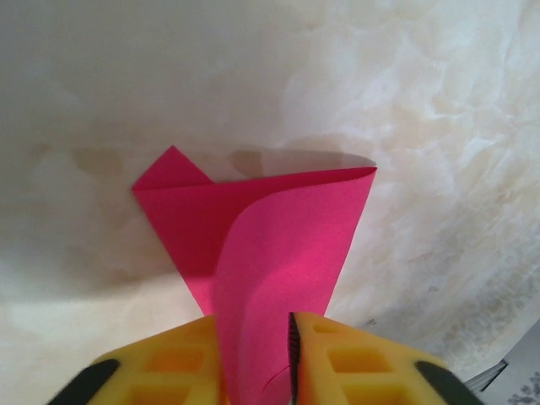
(1) Is the robot's tool lined up with the paper at (x=278, y=237), allowing 0.007 meters of error?
a. No b. Yes
Solution: a
(2) Please tell me the depth of the paper at (x=278, y=237) as seen from the camera.
a. 0.06 meters b. 0.10 meters
Solution: b
